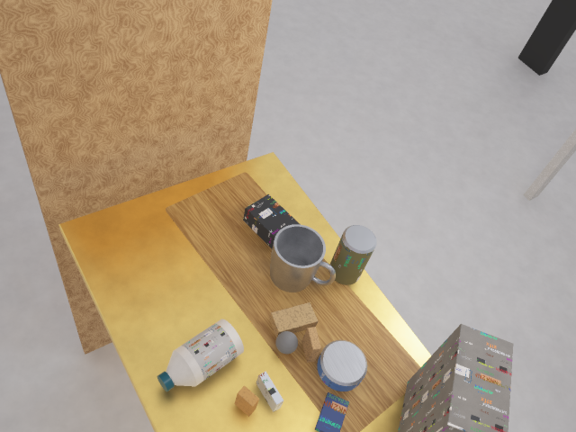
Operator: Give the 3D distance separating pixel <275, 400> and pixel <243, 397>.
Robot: 56 millimeters
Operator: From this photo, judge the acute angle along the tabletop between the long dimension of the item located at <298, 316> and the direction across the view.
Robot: 21°
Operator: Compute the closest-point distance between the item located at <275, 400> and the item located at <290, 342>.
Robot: 54 millimeters
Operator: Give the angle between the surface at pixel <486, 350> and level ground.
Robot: 0°
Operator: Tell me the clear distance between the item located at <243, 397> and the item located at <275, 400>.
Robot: 23 millimeters
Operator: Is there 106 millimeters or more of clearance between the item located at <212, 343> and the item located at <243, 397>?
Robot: nope
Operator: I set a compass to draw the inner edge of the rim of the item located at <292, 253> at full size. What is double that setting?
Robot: 88 millimeters
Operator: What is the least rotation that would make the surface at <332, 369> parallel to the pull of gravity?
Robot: 89°
